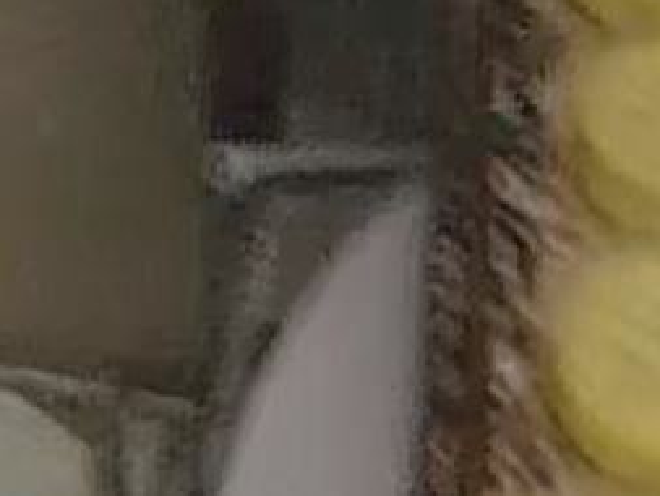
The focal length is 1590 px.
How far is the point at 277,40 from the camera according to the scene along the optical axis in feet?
2.932

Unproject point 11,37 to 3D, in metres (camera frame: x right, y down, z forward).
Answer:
(-0.173, -0.114, 0.857)

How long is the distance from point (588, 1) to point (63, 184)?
51.2cm

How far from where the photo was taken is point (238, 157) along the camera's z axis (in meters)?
0.708

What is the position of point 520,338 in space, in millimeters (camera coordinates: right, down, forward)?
(53, 25, 448)

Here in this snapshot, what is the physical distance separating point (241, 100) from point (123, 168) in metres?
0.095

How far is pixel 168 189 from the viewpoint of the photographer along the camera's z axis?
97.9cm

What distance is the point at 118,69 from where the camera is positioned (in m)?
0.878

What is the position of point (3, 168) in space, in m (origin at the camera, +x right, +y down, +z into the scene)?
(-0.202, -0.049, 0.978)

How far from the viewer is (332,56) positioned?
91.2cm

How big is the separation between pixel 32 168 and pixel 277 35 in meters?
0.189

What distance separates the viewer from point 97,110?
3.006 feet

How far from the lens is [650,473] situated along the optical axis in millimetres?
429

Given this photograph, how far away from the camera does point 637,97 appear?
0.485 m

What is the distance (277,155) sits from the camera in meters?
0.710
